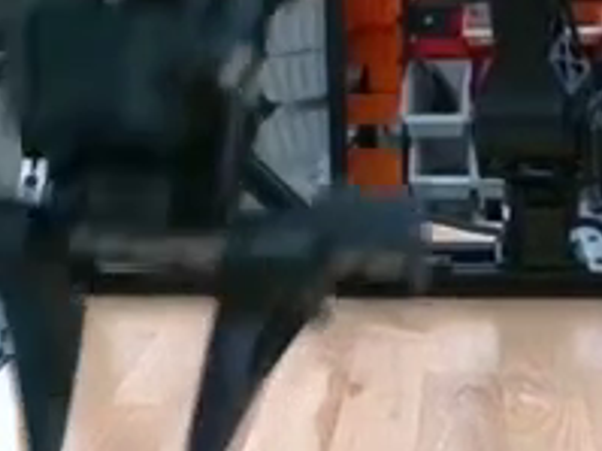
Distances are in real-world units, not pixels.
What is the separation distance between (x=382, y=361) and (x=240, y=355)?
0.326 m

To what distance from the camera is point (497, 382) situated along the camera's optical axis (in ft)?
1.902

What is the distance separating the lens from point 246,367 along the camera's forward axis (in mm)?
303

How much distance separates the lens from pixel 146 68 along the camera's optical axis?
0.269 meters

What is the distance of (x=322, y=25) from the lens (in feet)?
9.008

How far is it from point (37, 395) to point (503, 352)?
0.376 m

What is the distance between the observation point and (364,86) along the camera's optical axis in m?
2.784

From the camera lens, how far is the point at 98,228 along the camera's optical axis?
0.318 meters

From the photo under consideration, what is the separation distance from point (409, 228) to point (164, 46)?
8.7 cm

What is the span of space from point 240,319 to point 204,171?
0.046 metres

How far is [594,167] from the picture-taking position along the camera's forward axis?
71.0 centimetres

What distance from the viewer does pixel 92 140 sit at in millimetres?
279

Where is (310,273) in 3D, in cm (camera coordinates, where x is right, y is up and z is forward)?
(0.3, -1.5, 29.6)

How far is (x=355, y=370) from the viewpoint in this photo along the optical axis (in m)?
0.609

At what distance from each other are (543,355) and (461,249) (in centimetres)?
16.2

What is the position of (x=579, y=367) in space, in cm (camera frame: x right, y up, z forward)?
(17.2, -8.8, 59.6)

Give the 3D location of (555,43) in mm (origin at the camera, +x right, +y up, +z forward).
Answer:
(166, 116, 654)

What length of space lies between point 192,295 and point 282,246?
46.1 cm
